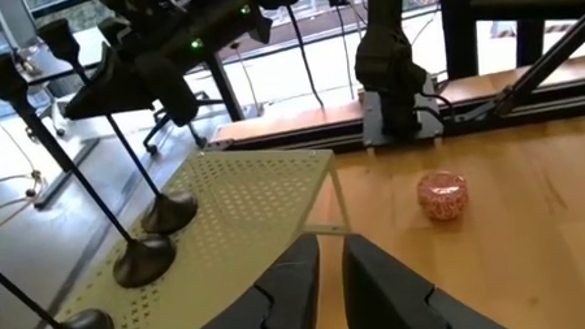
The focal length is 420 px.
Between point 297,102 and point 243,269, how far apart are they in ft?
7.971

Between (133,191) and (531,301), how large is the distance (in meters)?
2.412

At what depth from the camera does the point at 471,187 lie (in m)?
0.576

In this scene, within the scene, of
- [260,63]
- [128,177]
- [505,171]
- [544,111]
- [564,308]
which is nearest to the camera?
[564,308]

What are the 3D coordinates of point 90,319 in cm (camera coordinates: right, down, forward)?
(-18.5, 14.1, 37.6)

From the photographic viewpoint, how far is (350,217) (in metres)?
0.600

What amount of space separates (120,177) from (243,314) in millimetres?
2844

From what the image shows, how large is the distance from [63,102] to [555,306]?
3875 mm

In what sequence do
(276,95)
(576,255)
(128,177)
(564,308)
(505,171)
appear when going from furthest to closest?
(276,95)
(128,177)
(505,171)
(576,255)
(564,308)

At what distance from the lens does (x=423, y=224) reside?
1.804 feet

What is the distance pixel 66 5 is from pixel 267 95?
1.857 metres

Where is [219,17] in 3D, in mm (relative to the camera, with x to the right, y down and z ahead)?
(-70, -140, 406)

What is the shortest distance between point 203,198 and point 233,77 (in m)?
2.715

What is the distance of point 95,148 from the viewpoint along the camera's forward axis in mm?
3118

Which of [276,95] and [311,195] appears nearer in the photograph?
[311,195]

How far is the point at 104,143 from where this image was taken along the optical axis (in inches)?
124.07

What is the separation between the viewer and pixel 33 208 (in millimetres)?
2675

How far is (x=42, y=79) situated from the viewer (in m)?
2.023

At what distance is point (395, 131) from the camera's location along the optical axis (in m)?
0.690

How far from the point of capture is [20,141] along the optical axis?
360.9cm

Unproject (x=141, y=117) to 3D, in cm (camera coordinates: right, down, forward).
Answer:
(-119.1, -36.6, 330.2)

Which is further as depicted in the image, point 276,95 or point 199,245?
point 276,95

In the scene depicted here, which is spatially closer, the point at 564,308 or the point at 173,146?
the point at 564,308
